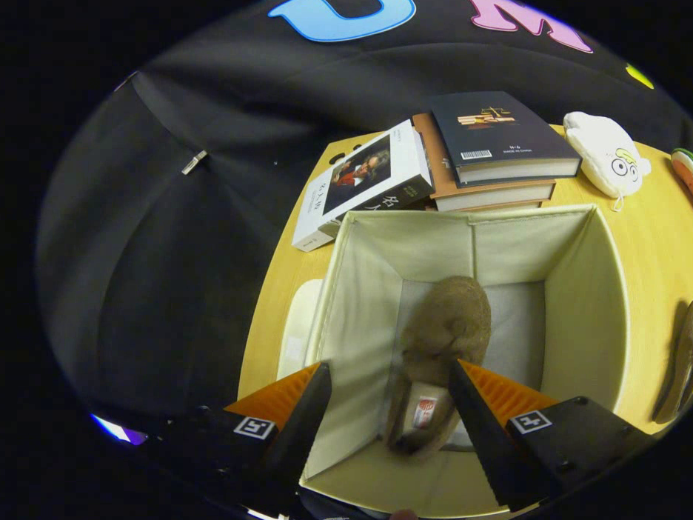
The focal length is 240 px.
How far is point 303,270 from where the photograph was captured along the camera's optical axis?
454 mm

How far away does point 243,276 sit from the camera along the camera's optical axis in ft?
2.537

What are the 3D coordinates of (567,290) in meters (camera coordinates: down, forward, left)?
(0.029, 0.151, -0.198)

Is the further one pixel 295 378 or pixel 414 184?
pixel 414 184

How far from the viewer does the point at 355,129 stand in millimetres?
597

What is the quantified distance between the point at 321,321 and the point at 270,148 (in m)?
0.729

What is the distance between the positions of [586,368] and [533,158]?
9.89 inches

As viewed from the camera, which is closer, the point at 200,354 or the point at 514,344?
the point at 514,344

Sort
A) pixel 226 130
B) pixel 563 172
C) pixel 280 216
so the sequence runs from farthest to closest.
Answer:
pixel 280 216, pixel 226 130, pixel 563 172

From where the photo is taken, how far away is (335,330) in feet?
0.581

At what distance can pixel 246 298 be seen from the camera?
0.769 metres

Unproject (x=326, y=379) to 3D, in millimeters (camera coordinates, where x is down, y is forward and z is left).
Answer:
(83, 133, 16)

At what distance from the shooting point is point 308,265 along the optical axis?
1.479 ft

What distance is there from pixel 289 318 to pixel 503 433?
1.326 ft

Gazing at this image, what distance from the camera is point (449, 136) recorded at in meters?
0.264

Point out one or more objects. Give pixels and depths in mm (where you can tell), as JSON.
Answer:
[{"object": "white plush toy", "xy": [606, 154]}, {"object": "cream fabric storage box", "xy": [584, 291], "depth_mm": 116}]

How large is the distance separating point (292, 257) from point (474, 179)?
0.370 meters

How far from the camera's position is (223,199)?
739mm
